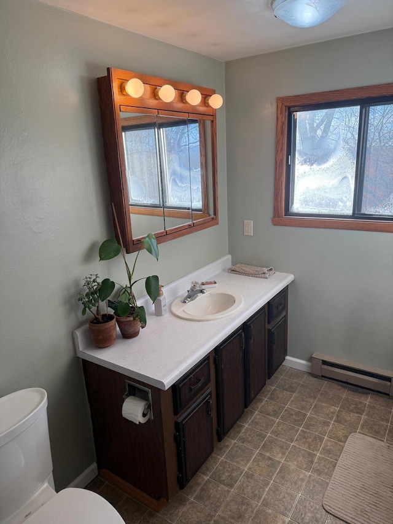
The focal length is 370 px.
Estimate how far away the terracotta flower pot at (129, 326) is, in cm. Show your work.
Edges: (117, 324), (140, 324)
Actual size ≈ 11.8 cm
Size in the image = 140 - 117 = 23 px
Distance = focal length * actual size / size in the image = 370 * 11.8 / 23 = 189.8 cm
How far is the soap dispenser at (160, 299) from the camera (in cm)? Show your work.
Edges: (160, 284), (161, 316)
Actual size ≈ 17.9 cm
Size in the image = sqrt((161 - 160)^2 + (316 - 284)^2) = 32 px
Distance = focal length * actual size / size in the image = 370 * 17.9 / 32 = 207.0 cm
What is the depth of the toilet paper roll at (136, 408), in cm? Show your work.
Edges: (121, 410), (150, 410)
Actual size ≈ 12.6 cm
Size in the image = 150 - 121 = 29 px
Distance = focal length * actual size / size in the image = 370 * 12.6 / 29 = 160.8 cm
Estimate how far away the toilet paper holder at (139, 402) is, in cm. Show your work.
Edges: (136, 384), (137, 424)
Actual size ≈ 18.1 cm
Size in the image = sqrt((137 - 136)^2 + (424 - 384)^2) = 40 px
Distance = focal length * actual size / size in the image = 370 * 18.1 / 40 = 167.4 cm
